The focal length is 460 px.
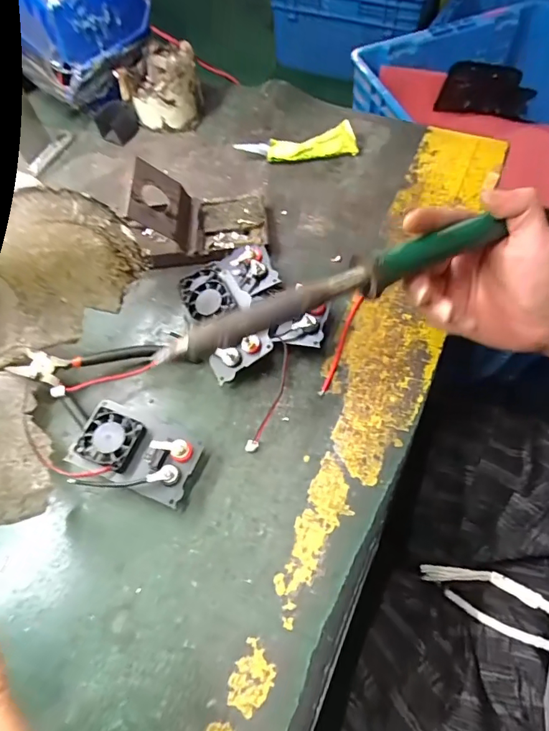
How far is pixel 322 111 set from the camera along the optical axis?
21.43 inches

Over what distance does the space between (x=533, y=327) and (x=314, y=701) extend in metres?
0.288

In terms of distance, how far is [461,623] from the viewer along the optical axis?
40.1cm

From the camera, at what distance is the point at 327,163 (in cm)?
50.4

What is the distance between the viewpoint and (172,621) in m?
0.309

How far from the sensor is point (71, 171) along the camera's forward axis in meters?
0.534

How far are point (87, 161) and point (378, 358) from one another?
41.4 cm

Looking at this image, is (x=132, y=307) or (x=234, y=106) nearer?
(x=132, y=307)

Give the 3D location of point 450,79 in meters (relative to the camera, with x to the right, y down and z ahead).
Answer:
(0.332, -0.541, 0.860)

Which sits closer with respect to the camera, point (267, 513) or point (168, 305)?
point (267, 513)

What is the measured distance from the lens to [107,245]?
32.7 cm

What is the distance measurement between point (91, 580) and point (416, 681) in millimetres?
266

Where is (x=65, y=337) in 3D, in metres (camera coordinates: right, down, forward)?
(-0.178, -0.024, 0.388)

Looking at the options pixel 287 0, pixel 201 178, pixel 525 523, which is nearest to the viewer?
pixel 525 523

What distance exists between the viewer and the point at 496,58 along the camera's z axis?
2.921 ft

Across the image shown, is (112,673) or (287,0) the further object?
(287,0)

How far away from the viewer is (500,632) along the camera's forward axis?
35.8 cm

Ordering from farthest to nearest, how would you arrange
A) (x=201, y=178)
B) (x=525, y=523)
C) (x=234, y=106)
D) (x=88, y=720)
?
(x=234, y=106) → (x=201, y=178) → (x=525, y=523) → (x=88, y=720)

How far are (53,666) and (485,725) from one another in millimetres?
309

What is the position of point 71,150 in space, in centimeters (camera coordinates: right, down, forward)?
(-24.3, -25.8, 54.6)

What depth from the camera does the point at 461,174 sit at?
487 millimetres

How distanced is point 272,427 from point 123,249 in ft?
0.585

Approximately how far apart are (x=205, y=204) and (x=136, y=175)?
0.082m
